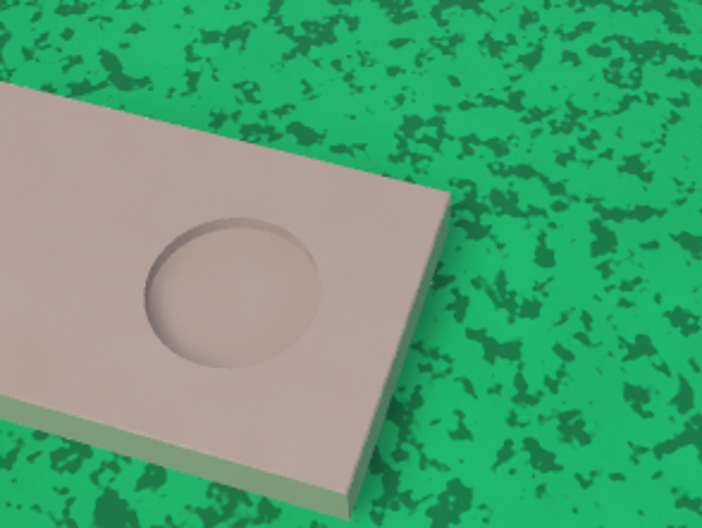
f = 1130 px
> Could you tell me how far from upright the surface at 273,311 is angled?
About 90 degrees
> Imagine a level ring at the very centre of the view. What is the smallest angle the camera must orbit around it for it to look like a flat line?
About 57 degrees
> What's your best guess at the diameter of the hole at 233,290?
About 4 centimeters
